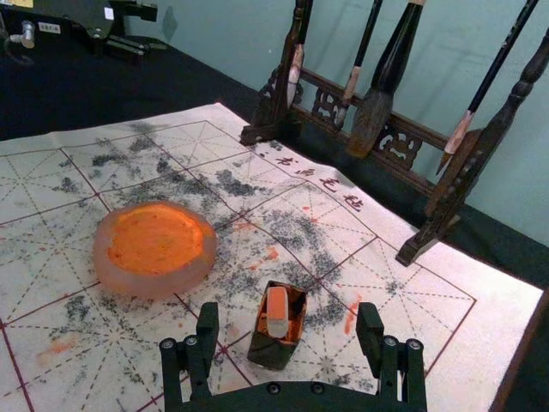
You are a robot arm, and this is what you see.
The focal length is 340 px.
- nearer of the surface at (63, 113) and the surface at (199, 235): surface at (199, 235)
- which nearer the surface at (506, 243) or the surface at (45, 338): surface at (45, 338)
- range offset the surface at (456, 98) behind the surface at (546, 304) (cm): 11.1
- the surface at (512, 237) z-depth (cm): 37.7
